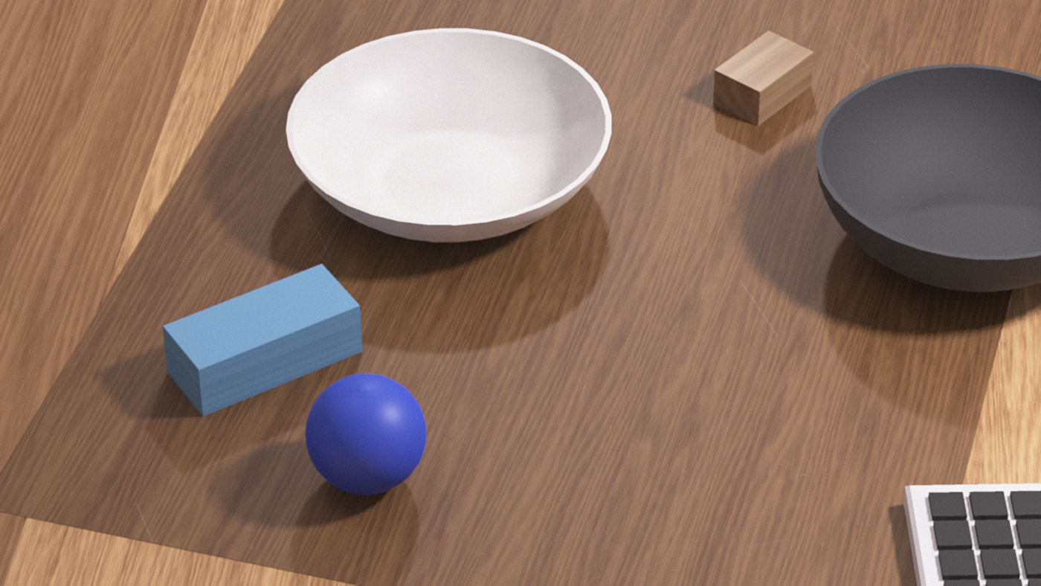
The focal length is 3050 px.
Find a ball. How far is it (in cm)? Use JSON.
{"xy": [365, 433], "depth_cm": 140.3}
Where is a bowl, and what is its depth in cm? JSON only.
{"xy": [449, 133], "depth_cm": 164.9}
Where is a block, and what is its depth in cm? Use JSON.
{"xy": [262, 339], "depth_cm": 148.0}
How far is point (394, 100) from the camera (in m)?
1.655
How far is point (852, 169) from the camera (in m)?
1.595
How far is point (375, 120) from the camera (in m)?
1.647
